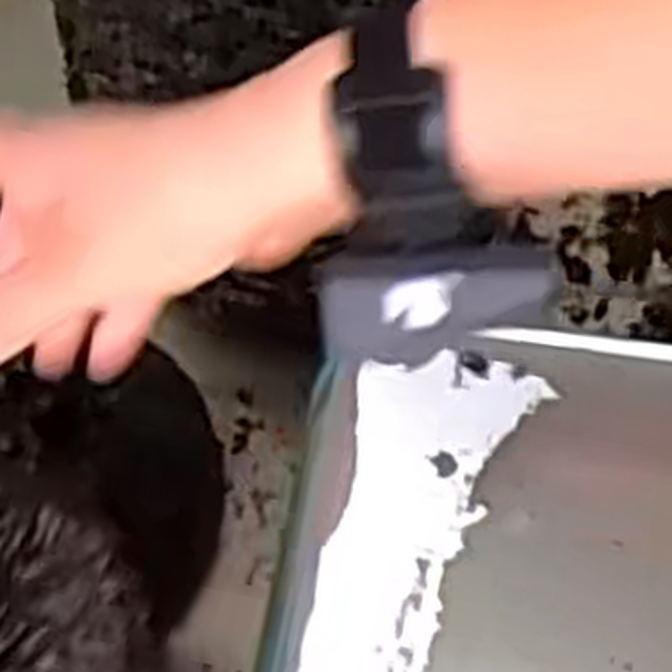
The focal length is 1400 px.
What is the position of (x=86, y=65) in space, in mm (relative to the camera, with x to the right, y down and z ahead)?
(-108, -118, 619)

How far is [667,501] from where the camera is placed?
499 millimetres

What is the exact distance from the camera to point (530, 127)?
0.385 metres

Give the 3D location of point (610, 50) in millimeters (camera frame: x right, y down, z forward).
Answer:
(73, -76, 366)

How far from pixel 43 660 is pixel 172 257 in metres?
0.151

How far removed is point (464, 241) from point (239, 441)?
1.143 ft

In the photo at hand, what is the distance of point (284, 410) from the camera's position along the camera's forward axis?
2.444 feet

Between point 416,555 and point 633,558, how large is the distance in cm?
7.7

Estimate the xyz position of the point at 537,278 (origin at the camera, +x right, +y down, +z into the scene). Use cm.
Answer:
(6.0, -1.7, 40.9)

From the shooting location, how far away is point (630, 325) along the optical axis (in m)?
0.741

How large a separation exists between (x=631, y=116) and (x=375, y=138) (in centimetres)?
7.3

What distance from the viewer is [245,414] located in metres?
0.742

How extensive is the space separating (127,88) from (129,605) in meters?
0.233

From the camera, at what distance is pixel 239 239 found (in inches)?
16.61

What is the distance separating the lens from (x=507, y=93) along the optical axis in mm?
379

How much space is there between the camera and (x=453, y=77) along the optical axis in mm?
384

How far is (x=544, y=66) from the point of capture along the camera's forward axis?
1.226 feet

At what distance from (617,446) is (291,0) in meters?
0.254
